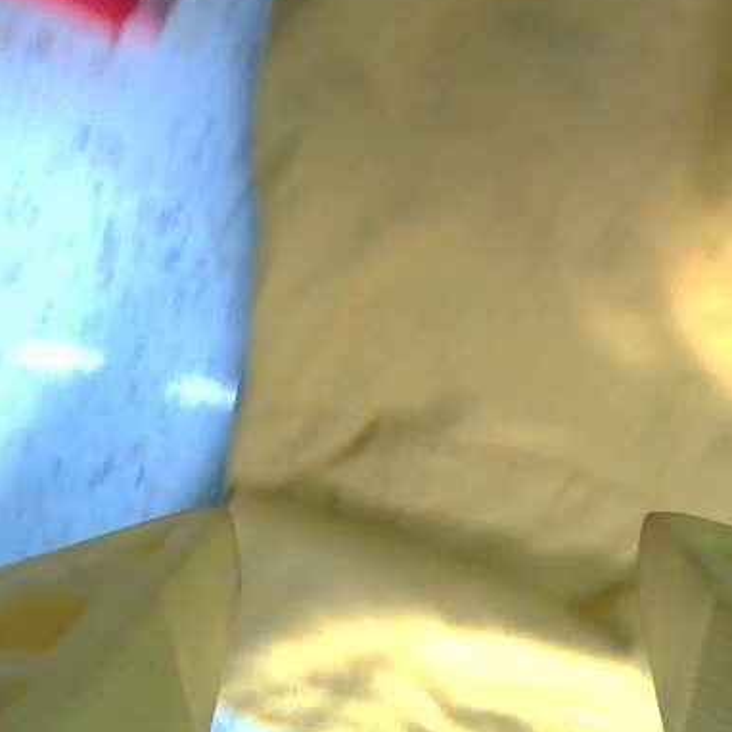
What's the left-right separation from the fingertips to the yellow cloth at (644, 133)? Estimate: 5 cm to the right.
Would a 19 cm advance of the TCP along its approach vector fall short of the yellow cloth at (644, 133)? no
